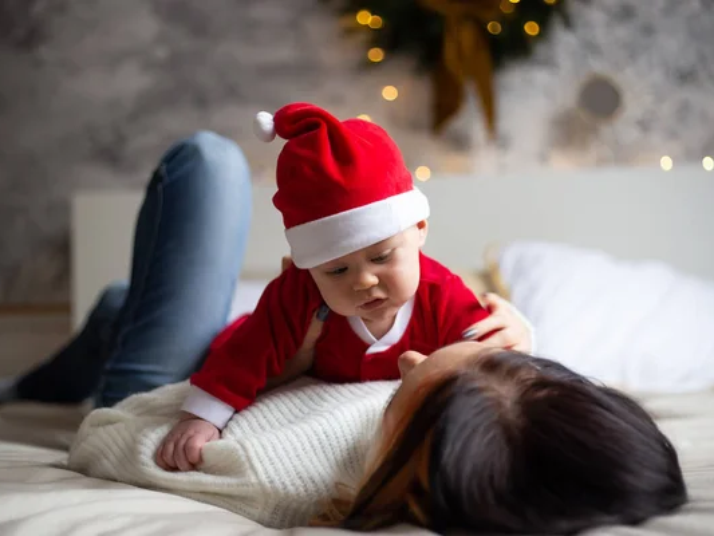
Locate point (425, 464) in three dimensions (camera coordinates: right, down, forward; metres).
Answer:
(0.06, 0.17, 0.69)

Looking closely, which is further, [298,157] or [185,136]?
[185,136]

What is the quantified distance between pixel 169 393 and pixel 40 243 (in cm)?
171

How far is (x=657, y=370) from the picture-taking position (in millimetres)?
1597

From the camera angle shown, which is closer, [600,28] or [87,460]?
[87,460]

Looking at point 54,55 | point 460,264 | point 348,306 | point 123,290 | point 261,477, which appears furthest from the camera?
point 54,55

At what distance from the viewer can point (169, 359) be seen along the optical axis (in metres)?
1.27

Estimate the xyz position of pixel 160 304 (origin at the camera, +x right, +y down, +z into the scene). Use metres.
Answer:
(-0.31, 0.06, 1.28)

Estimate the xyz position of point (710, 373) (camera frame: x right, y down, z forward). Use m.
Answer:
(0.69, 0.21, 1.59)

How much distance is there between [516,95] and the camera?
7.95ft

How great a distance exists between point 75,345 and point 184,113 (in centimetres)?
114

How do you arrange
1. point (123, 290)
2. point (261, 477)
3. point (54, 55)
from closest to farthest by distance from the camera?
point (261, 477), point (123, 290), point (54, 55)

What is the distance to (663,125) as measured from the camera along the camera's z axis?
94.5 inches

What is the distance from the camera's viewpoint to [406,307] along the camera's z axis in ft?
3.48

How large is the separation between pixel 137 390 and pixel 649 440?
0.82m

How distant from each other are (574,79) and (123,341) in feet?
5.38

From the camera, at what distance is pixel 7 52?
255cm

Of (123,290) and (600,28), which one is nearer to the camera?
(123,290)

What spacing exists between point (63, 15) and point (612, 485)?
7.79 ft

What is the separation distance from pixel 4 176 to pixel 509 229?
158 cm

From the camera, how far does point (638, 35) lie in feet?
7.85

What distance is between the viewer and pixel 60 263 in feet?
8.51

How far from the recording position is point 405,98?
245 centimetres
